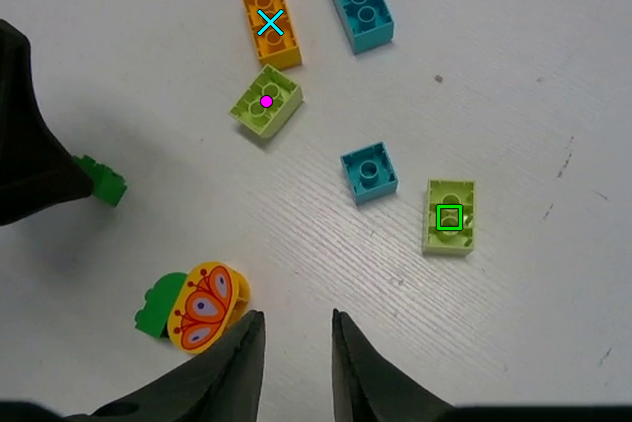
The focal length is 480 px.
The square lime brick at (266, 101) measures 50 mm across.
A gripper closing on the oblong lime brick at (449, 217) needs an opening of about 34 mm.
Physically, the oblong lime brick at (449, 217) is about 52 mm in length.
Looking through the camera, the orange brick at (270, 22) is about 374 mm away.
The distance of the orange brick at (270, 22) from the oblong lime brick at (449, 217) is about 207 mm.
